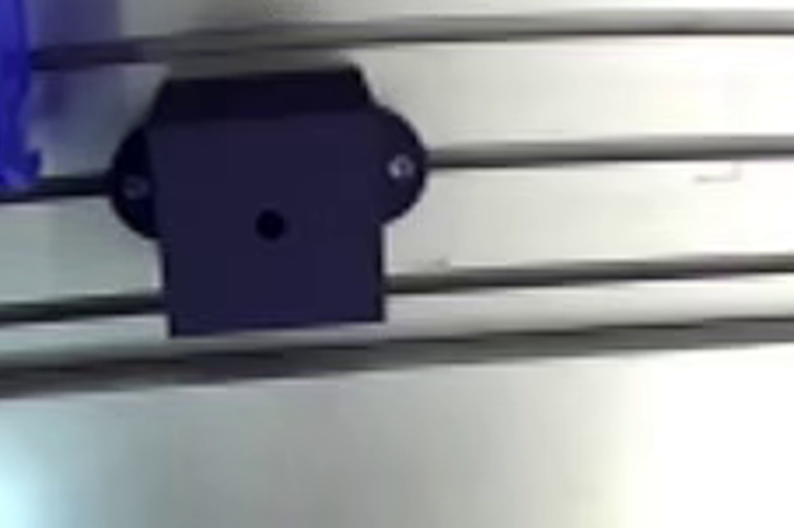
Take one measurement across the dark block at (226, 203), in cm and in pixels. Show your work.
True size ≈ 11.4 cm
Opposite edges: (118, 211), (425, 190)
Size in pixels = √((425 − 118)² + (211 − 190)²) = 308 px
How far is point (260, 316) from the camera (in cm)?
45.1
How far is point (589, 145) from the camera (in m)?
0.504
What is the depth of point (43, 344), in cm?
52.9
